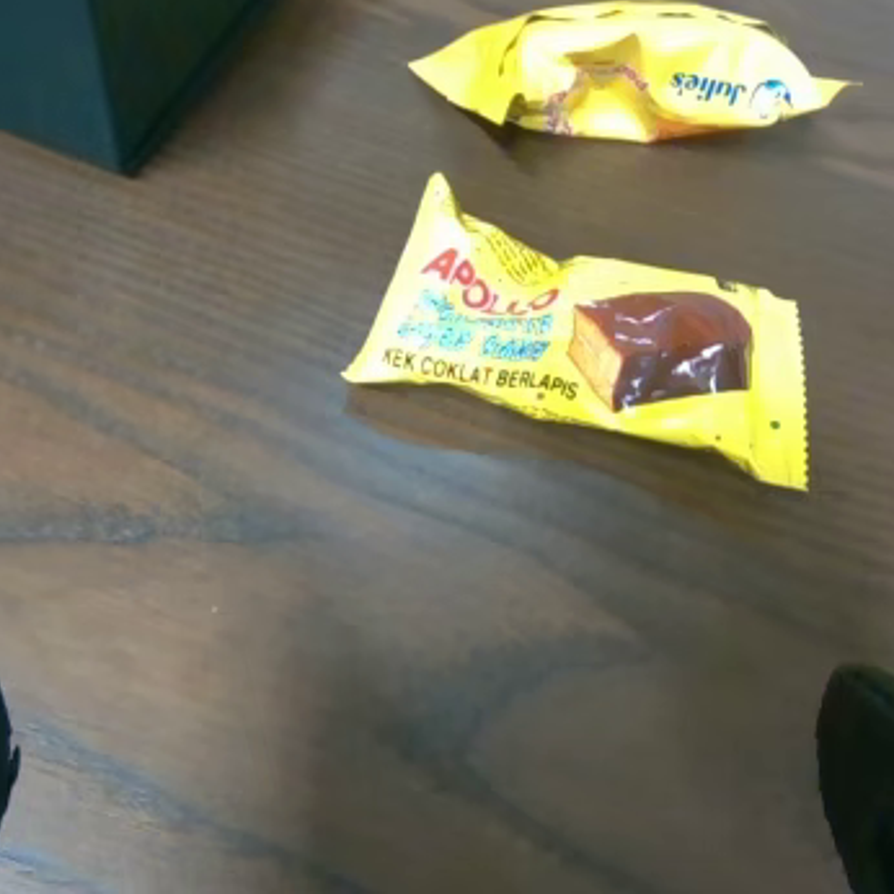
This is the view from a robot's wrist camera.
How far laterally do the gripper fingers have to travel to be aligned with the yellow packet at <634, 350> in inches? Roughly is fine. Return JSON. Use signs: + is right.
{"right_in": 2}
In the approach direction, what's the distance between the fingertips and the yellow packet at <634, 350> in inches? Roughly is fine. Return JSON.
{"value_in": 4}
